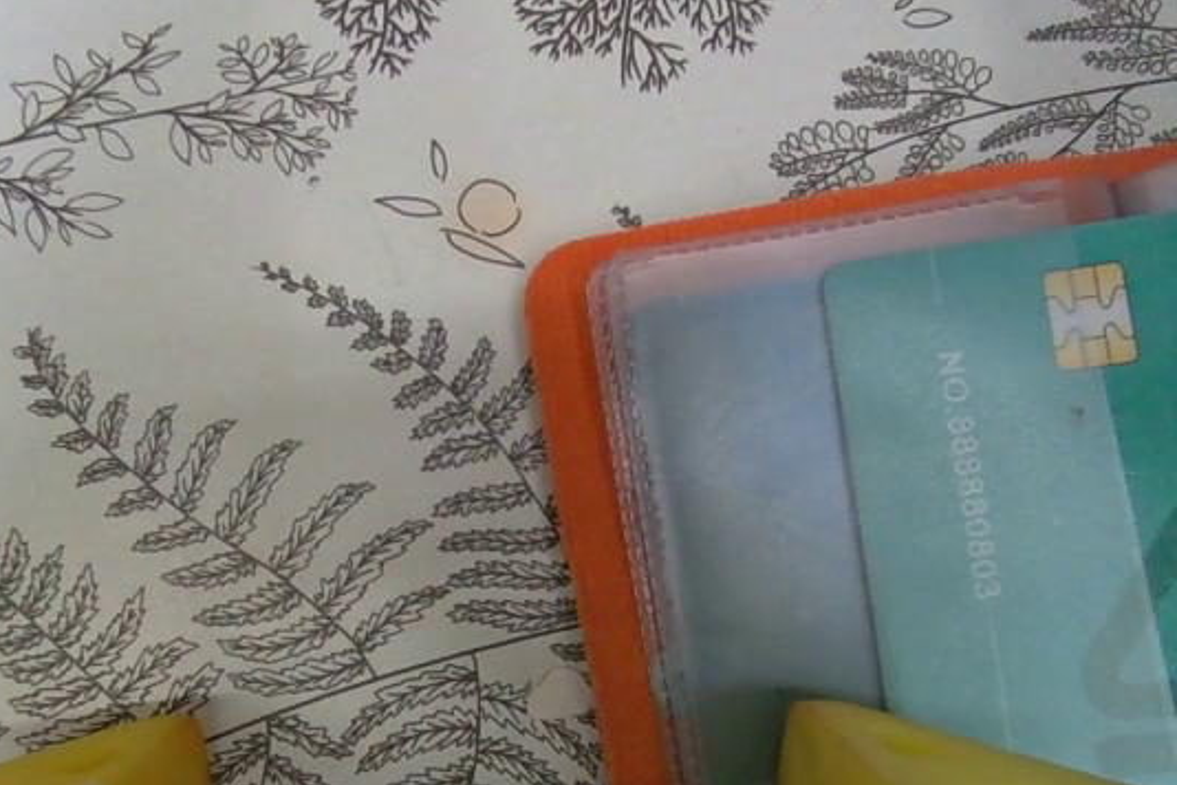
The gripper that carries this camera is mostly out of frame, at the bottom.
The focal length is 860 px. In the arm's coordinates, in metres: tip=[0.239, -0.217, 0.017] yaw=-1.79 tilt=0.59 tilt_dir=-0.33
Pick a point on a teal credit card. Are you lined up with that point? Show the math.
Teal credit card: pixel (1008, 369)
Spot straight below the gripper: (492, 743)
Offset right in the picture ≈ 0.056 m
Offset up in the picture ≈ 0.040 m
Picture right, in the arm's axes = (cos(yaw), sin(yaw)) = (cos(-1.79), sin(-1.79)) = (-0.217, -0.976)
Picture up, in the arm's axes = (-sin(yaw), cos(yaw)) = (0.976, -0.217)
Move = offset right × picture right + offset up × picture up = 0.056 × (-0.217, -0.976) + 0.040 × (0.976, -0.217) = (0.027, -0.063) m
New position = tip + move = (0.239, -0.217) + (0.027, -0.063) = (0.266, -0.280) m
Length of the move = √(0.027² + (-0.063)²) = 0.069 m
Lined up (within 0.02 m)? 0.069 ≥ 0.02, so no
